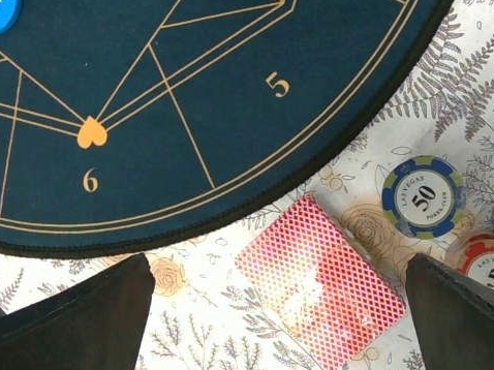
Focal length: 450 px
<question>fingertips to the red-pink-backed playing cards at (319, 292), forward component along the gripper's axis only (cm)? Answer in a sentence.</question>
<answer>Ignoring sideways offset, the red-pink-backed playing cards at (319, 292) is ahead of the fingertips along the tool axis by 5.4 cm.</answer>
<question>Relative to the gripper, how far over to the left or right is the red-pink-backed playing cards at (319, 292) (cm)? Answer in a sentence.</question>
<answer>The left/right displacement of the red-pink-backed playing cards at (319, 292) relative to the tool tip is 2.5 cm to the right.</answer>
